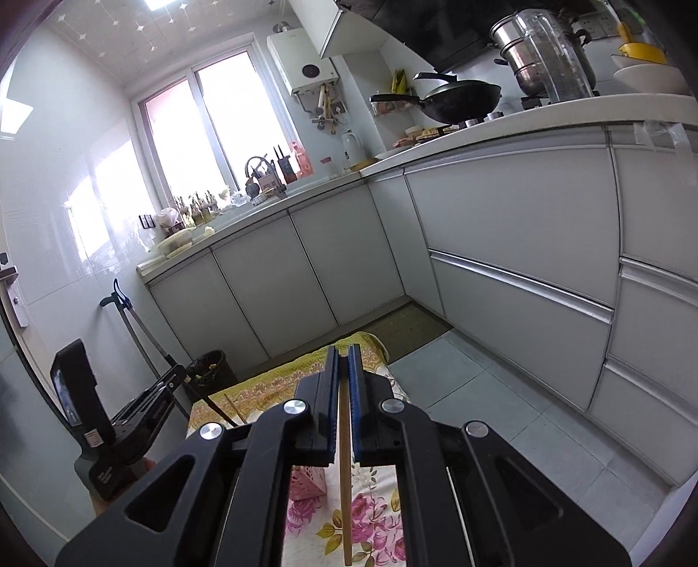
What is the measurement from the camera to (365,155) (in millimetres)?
1609

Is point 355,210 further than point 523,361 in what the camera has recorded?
Yes

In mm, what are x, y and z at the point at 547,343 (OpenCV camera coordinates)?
(511, 137, 527)

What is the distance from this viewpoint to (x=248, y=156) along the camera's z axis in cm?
162.7

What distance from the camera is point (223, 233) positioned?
1.098 m

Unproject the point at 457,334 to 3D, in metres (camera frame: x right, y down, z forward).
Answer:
(0.492, 0.199, 1.088)

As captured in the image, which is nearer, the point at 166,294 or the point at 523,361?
the point at 523,361

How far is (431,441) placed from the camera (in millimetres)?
63

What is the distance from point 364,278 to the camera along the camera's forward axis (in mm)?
1348

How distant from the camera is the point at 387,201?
1105 mm

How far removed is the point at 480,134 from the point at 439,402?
79.6 cm

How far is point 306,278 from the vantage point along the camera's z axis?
126.8cm

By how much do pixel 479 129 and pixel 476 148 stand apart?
6.8 cm

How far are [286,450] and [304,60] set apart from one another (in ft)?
6.346

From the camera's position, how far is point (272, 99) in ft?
4.952

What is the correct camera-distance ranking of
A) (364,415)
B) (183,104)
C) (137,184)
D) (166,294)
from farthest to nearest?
(183,104)
(137,184)
(166,294)
(364,415)

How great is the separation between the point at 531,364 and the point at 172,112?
2.502 metres
